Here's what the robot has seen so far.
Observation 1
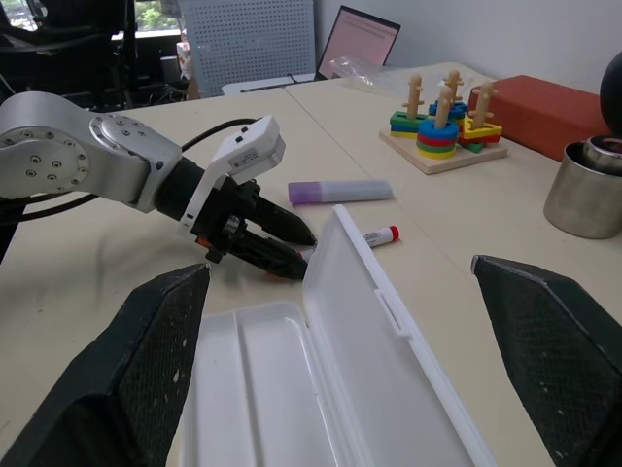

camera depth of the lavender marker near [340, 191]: 417 millimetres
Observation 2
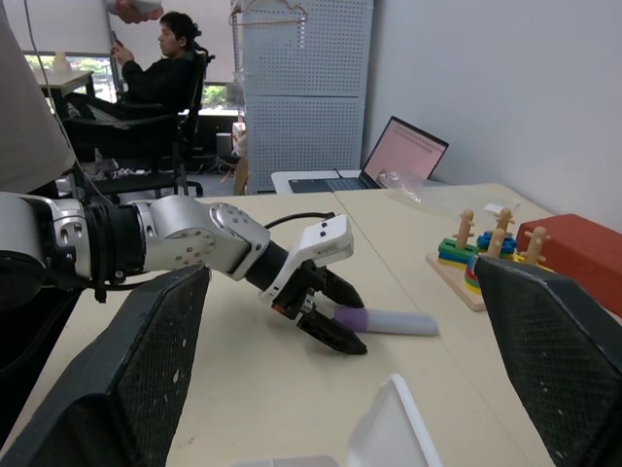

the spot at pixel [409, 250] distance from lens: 589 millimetres
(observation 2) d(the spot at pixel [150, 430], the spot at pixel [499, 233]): 479 millimetres
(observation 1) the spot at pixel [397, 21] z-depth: 1034 millimetres
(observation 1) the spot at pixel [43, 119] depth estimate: 243 millimetres
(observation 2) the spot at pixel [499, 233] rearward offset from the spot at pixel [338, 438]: 164 millimetres
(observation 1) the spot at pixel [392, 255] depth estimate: 354 millimetres
